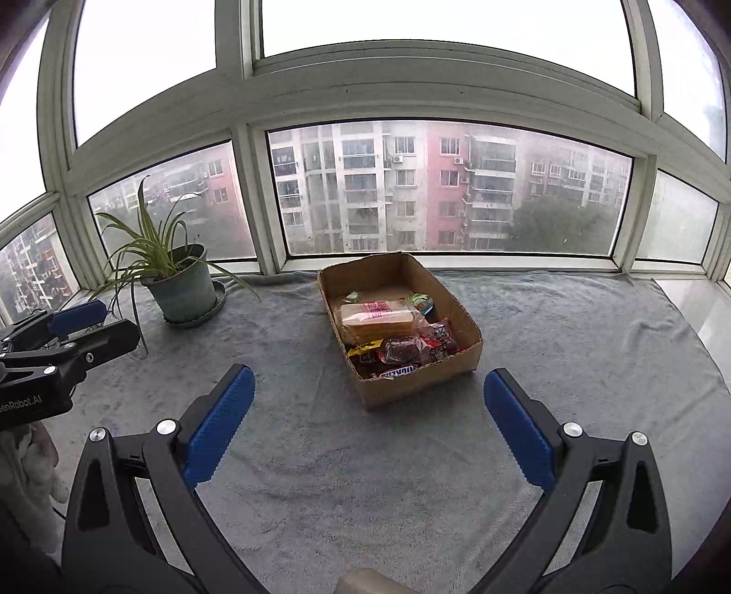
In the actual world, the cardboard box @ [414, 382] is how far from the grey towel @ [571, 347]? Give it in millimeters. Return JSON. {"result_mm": 285}
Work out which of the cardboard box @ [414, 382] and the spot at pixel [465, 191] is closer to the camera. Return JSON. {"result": "cardboard box @ [414, 382]"}
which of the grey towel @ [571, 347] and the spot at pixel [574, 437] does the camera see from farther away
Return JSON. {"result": "grey towel @ [571, 347]"}
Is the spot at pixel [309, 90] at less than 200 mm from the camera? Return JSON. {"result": false}
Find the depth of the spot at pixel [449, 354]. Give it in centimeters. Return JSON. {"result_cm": 35.2}
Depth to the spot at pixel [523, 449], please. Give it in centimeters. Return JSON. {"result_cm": 7.2}
